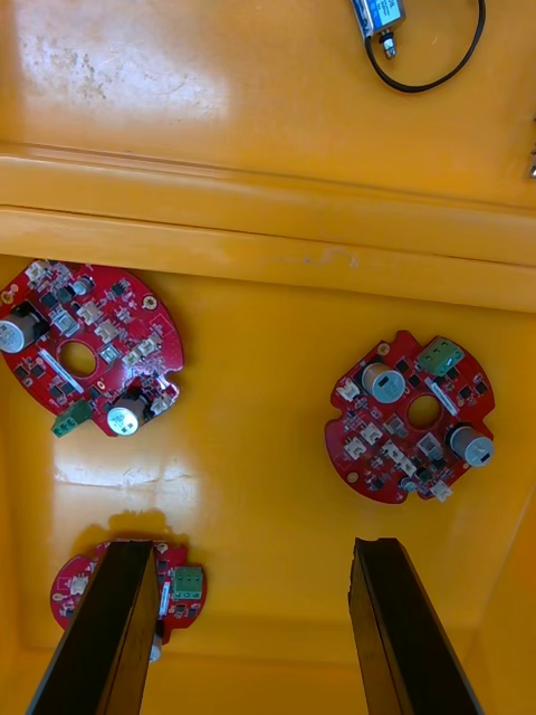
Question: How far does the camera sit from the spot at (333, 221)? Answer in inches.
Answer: The depth is 5.4 in.

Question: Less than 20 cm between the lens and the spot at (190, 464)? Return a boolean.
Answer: False

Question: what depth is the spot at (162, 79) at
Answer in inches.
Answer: It's about 7.1 in away.

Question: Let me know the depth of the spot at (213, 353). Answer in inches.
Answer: I'd estimate 8.6 in.

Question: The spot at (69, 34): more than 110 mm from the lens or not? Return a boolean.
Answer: True

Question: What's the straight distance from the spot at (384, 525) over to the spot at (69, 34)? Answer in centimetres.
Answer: My estimate is 28.8 cm.

